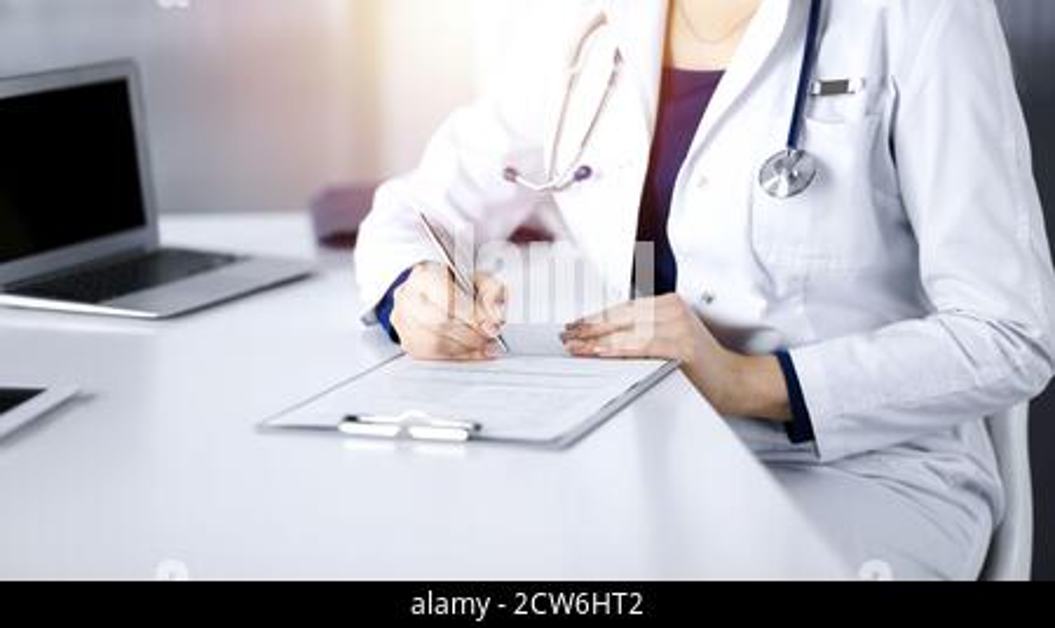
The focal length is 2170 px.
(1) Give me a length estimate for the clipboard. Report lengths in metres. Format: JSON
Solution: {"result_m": 0.29}
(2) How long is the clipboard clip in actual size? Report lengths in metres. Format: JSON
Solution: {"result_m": 0.09}
